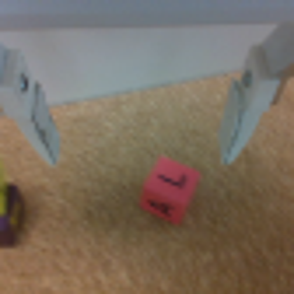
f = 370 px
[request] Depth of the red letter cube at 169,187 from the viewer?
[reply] 278 millimeters
